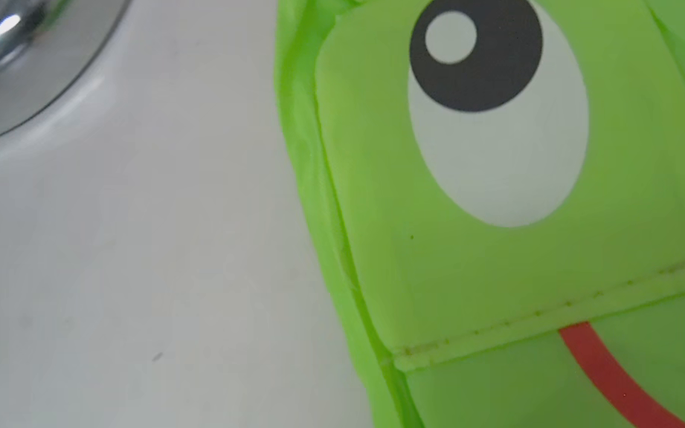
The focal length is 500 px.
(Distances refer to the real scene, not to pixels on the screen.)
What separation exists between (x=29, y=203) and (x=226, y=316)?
0.08 metres

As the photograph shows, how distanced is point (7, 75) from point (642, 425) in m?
0.20

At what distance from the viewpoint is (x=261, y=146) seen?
150mm

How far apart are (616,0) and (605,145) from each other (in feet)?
0.11

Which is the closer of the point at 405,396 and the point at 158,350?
the point at 405,396

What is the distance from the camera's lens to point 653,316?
10.6 centimetres

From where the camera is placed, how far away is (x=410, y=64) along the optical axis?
0.13 meters

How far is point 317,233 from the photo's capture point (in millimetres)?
131

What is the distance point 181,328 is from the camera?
0.483 ft

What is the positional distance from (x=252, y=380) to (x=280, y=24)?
3.62 inches

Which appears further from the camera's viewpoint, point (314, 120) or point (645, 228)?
point (314, 120)

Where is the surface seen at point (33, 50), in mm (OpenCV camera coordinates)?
(-97, -47, 168)

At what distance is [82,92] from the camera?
0.17 meters

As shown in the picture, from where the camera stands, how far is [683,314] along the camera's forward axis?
0.344 feet

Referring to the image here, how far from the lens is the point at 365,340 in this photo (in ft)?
0.40

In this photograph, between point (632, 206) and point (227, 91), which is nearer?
point (632, 206)

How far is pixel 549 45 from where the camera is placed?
4.76 inches

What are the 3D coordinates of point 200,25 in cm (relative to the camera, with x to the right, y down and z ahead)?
(-4.3, -5.4, 16.2)

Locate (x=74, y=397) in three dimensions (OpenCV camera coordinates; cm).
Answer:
(-8.0, 5.2, 15.2)

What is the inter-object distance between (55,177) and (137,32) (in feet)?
0.17

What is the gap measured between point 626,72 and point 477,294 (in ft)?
0.20
